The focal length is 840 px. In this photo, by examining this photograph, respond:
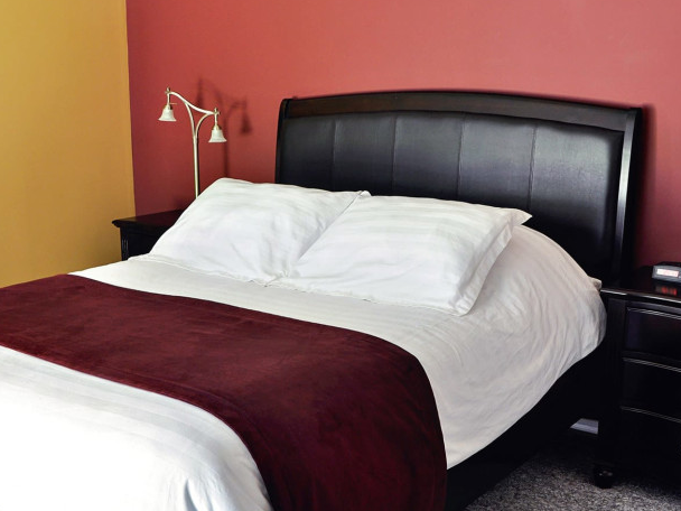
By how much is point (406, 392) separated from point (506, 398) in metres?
0.45

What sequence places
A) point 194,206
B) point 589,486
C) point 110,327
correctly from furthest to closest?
1. point 194,206
2. point 589,486
3. point 110,327

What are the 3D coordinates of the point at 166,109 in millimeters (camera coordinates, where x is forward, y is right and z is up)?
(3609, -750, 629)

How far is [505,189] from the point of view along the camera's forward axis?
2936 mm

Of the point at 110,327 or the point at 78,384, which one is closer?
the point at 78,384

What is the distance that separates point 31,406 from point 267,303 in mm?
886

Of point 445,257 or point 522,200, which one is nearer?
point 445,257

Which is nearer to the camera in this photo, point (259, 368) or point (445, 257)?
point (259, 368)

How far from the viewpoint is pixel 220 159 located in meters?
3.89

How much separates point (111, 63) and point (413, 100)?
168 cm

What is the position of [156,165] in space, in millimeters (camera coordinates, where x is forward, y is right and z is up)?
(4130, -908, 444)

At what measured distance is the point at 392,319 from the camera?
2.21m

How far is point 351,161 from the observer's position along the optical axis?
3321 mm

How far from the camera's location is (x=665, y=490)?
256 centimetres

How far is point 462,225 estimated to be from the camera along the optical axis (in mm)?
2490

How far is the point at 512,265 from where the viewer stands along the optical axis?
8.17 feet

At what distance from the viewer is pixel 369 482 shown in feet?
5.48

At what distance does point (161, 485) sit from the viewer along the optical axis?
1.41 m

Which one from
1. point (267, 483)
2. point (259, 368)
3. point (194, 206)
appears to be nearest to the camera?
point (267, 483)

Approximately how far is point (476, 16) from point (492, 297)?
1.18 m

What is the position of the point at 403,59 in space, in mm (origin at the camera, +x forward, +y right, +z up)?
(3235, 244, 754)

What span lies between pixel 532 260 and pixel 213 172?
1.87 meters

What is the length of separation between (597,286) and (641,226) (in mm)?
309
